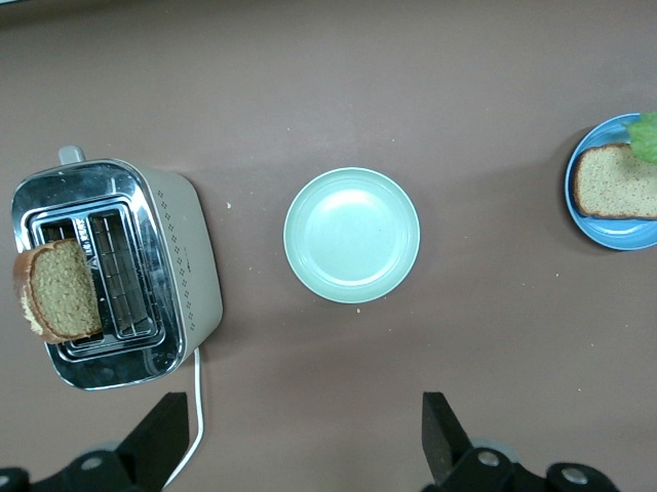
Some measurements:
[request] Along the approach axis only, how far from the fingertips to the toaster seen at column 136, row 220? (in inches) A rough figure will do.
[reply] 10in.
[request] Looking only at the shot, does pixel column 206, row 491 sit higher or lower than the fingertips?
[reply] Lower.
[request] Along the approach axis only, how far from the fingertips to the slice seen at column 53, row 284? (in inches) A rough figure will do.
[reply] 9in.
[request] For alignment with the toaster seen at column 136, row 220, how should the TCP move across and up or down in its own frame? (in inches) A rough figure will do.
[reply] 8in to the left, 3in up.
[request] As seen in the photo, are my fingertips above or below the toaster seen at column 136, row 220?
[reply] Below.
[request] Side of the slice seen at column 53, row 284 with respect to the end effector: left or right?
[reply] Left.
